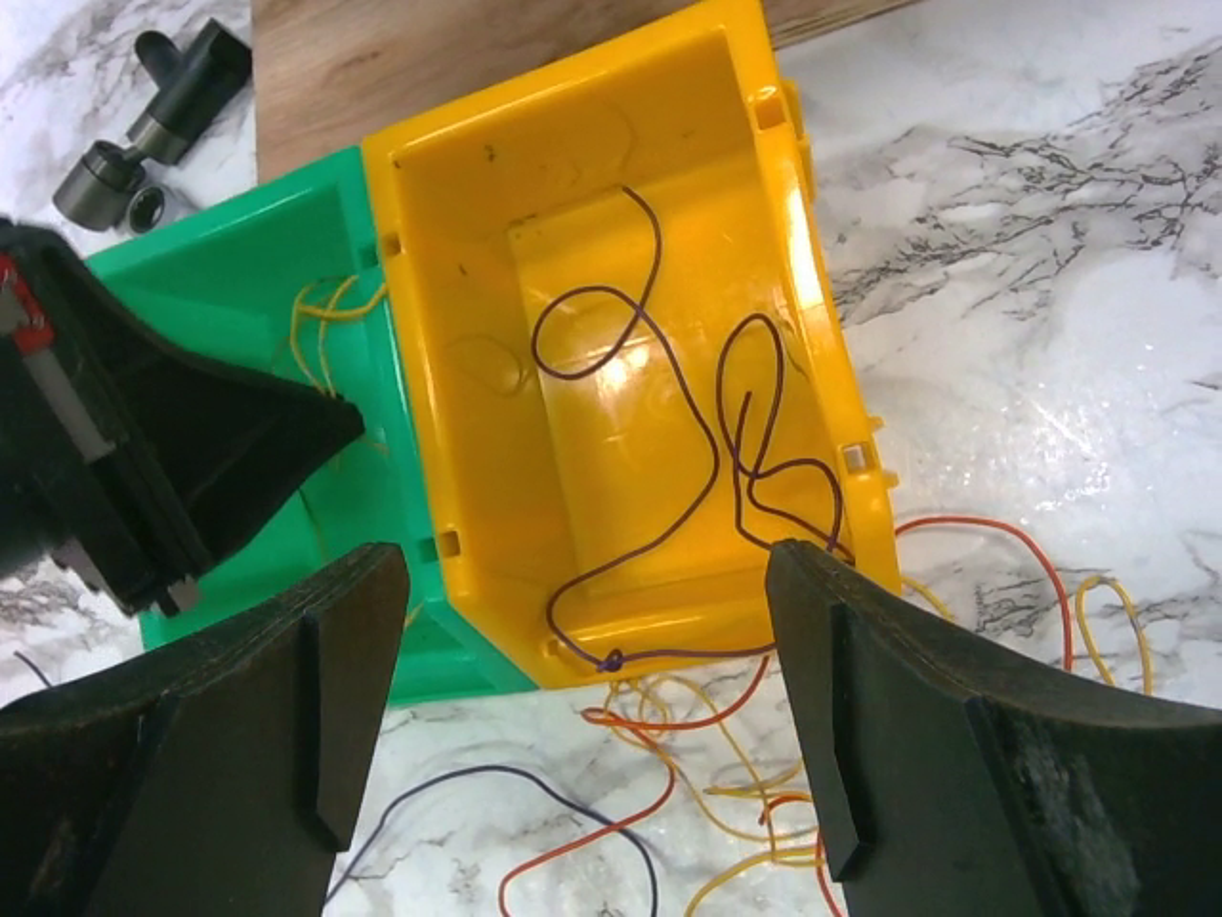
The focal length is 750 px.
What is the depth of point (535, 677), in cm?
24.7
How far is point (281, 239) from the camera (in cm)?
25.2
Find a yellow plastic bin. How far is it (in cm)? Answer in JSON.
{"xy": [642, 157], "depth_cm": 24.9}
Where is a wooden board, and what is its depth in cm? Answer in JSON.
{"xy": [346, 67], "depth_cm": 34.8}
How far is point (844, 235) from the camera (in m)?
0.270
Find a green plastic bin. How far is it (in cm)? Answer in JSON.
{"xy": [214, 277], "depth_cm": 26.9}
